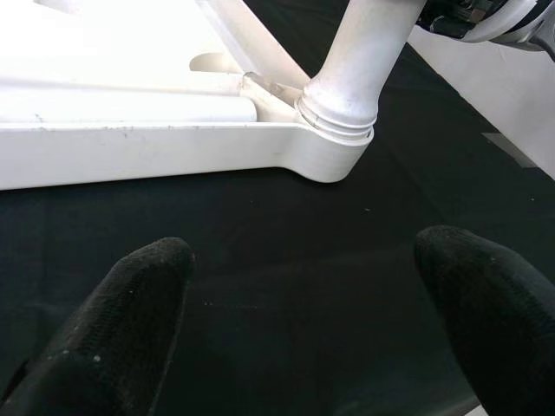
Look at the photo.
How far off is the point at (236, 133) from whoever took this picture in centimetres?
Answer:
19.5
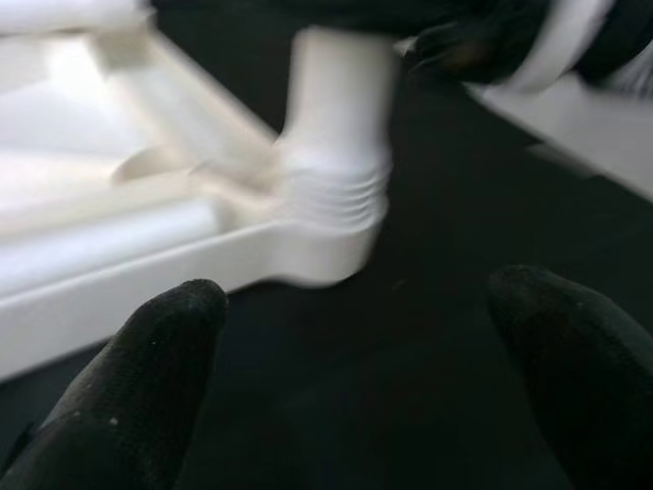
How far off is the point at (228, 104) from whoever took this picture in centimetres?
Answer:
26.4
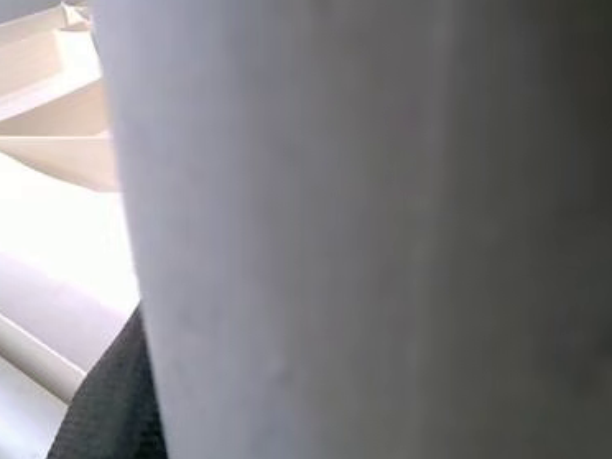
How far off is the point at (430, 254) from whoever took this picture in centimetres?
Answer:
4.9
